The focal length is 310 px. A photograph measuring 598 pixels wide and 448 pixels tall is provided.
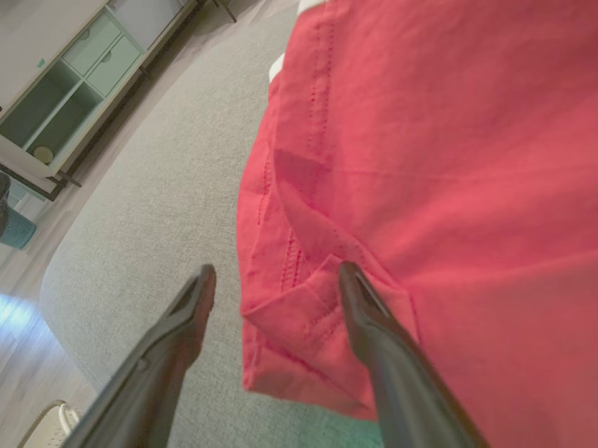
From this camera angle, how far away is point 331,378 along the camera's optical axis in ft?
0.321

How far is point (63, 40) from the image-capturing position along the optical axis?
1623mm

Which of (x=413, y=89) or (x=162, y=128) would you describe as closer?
(x=413, y=89)

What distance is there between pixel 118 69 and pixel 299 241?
227.5 centimetres

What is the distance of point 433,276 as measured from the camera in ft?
0.321

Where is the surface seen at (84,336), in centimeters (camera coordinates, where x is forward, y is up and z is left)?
(24.3, -9.8, 18.6)

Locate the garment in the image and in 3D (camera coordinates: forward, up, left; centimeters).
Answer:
(466, 155), at (9.7, 2.0, -4.9)

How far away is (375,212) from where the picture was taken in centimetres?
10.6

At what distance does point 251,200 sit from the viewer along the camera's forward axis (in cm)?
13.1

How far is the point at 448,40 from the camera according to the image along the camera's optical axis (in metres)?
0.098

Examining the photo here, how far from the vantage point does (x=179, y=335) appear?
72mm

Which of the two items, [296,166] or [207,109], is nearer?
[296,166]

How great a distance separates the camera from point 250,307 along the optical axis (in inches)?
4.35

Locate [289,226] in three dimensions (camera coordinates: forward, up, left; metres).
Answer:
(0.114, -0.001, 0.004)

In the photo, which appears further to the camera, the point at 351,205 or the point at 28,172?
the point at 28,172

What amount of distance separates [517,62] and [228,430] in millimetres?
176

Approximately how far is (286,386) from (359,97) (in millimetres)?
104

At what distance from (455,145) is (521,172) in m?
0.019
